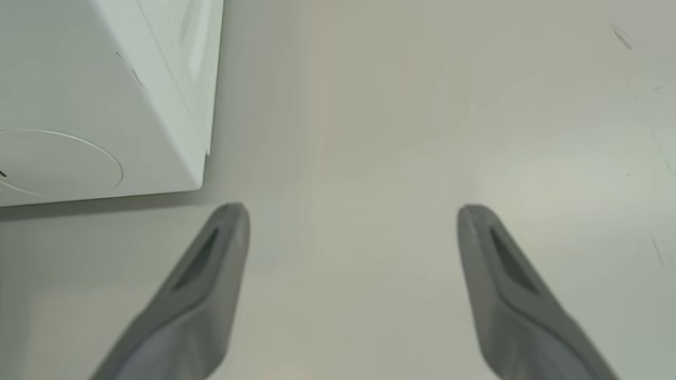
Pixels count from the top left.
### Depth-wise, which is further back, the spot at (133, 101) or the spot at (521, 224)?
The spot at (521, 224)

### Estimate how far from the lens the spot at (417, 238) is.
501mm

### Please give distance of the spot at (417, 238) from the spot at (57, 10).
342mm

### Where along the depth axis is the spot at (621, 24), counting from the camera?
643mm

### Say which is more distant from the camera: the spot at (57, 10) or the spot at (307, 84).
The spot at (307, 84)

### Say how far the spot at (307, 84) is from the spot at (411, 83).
121mm

